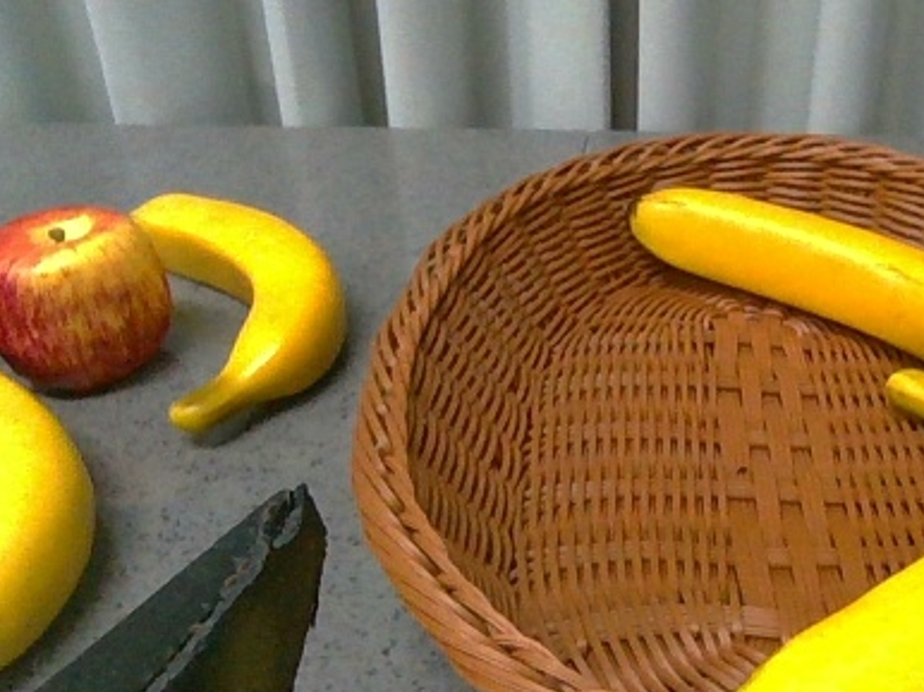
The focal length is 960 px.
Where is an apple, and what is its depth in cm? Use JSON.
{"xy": [65, 281], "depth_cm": 36.0}
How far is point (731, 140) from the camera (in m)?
0.435
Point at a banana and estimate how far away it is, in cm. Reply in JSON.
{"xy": [3, 563], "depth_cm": 26.3}
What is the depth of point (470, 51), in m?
0.652
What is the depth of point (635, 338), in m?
0.393
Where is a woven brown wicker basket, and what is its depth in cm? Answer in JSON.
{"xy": [635, 468], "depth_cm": 32.6}
